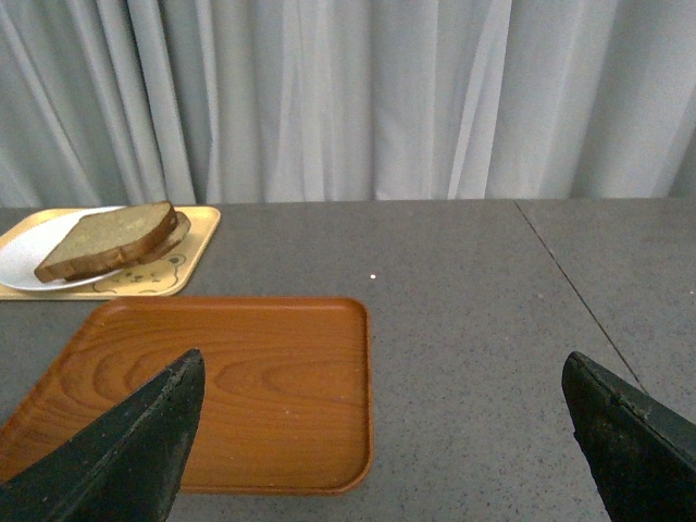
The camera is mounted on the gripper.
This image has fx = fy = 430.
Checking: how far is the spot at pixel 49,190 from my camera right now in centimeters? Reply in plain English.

In camera coordinates, the spot at pixel 49,190 has a depth of 73.7 centimetres.

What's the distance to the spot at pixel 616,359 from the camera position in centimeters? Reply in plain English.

The spot at pixel 616,359 sits 42.2 centimetres from the camera.

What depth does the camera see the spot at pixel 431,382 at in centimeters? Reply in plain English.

The distance between the lens and the spot at pixel 431,382 is 40.1 centimetres.

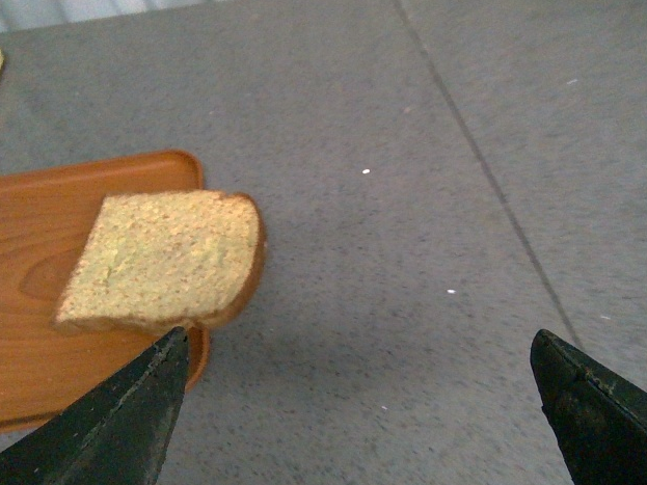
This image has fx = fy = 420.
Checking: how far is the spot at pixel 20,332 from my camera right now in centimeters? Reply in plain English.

In camera coordinates, the spot at pixel 20,332 has a depth of 29.7 centimetres.

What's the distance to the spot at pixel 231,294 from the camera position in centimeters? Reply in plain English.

The spot at pixel 231,294 sits 26.9 centimetres from the camera.

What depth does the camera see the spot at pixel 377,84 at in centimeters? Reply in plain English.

The distance between the lens and the spot at pixel 377,84 is 43.8 centimetres.

